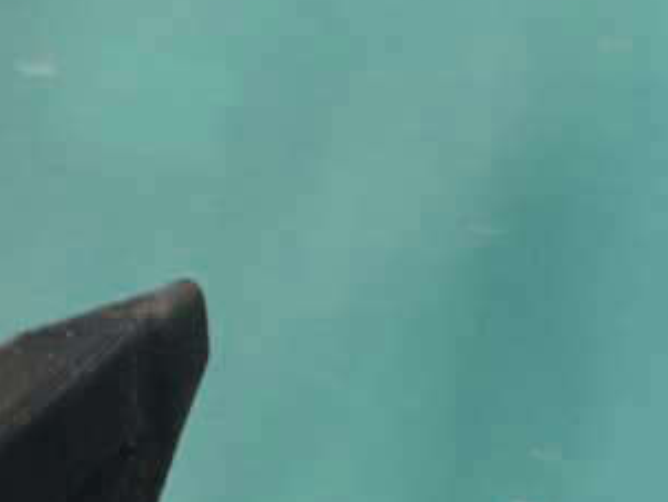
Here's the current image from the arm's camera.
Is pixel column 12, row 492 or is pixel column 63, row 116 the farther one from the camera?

pixel column 63, row 116

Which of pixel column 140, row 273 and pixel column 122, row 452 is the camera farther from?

pixel column 140, row 273

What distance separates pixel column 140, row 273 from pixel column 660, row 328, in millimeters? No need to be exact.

86

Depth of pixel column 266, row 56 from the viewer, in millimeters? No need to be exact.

240

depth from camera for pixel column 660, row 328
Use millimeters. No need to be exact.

237

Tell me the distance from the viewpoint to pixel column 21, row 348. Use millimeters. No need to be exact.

126

